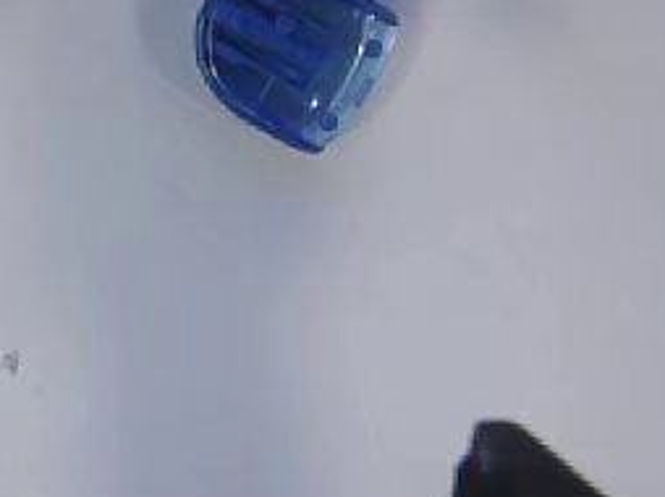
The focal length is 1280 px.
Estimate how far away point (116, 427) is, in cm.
31.2
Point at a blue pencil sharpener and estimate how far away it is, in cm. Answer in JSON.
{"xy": [291, 45], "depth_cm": 27.6}
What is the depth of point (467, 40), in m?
0.284
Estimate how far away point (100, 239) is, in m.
0.305
